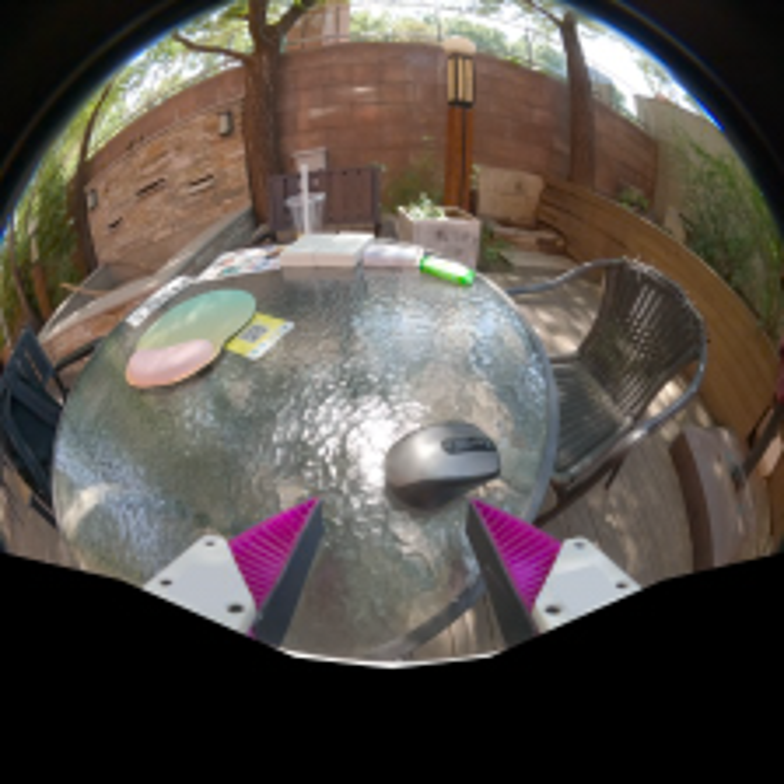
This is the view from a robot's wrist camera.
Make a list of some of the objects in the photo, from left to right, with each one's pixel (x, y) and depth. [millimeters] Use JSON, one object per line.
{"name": "green and pink mouse pad", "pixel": [194, 334], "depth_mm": 381}
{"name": "yellow card", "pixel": [260, 330], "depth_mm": 384}
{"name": "clear plastic cup", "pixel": [316, 201], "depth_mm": 551}
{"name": "white box", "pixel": [341, 246], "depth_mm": 523}
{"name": "gray computer mouse", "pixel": [439, 463], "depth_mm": 213}
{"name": "green bottle", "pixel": [442, 267], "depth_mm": 478}
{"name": "stone planter box", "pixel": [456, 232], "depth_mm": 1610}
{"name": "black chair", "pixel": [645, 327], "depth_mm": 640}

